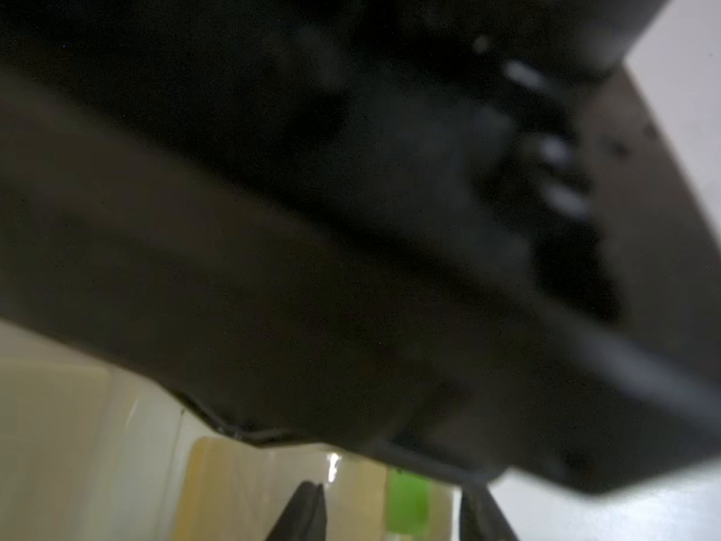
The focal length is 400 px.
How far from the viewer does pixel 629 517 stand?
0.515 feet

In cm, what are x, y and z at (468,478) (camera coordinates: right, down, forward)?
(1.6, 2.8, 5.5)

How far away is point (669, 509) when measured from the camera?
15.6cm

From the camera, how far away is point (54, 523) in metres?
0.179

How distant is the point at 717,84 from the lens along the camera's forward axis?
0.219 meters

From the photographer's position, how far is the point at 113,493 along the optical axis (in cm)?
18.0

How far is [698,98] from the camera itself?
0.216 m

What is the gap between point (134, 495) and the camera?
179 millimetres

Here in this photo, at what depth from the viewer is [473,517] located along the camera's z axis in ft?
0.256

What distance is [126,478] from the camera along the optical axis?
18.2 cm
